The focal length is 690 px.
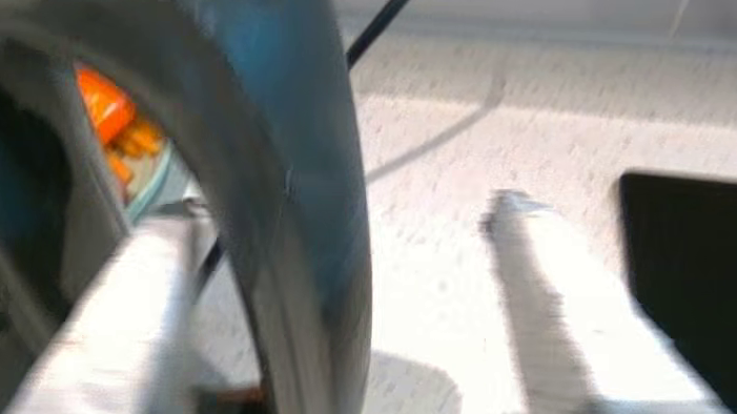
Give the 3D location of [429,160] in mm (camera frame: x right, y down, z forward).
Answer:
(34, -26, 406)

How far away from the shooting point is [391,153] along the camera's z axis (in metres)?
0.410

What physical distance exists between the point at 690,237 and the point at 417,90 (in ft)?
0.541

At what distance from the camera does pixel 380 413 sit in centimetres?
29.2

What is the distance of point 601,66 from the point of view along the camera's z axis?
1.315 feet

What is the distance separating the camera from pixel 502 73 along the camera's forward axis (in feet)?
1.334

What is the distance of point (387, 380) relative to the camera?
0.996 ft

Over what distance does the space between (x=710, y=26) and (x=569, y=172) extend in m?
0.100

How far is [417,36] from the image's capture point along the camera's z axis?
0.394 m

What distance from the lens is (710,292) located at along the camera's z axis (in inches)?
13.34

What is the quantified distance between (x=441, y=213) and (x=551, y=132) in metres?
0.087

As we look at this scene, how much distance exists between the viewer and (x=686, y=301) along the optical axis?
335 mm

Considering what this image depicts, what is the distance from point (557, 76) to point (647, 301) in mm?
139

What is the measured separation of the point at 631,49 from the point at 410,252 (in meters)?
0.164

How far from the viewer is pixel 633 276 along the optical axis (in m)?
0.345

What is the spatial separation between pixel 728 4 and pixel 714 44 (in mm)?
22

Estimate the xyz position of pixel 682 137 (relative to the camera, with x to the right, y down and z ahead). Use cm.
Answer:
(17.5, -3.8, 41.1)

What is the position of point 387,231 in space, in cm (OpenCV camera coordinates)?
(0.9, 1.4, 36.9)
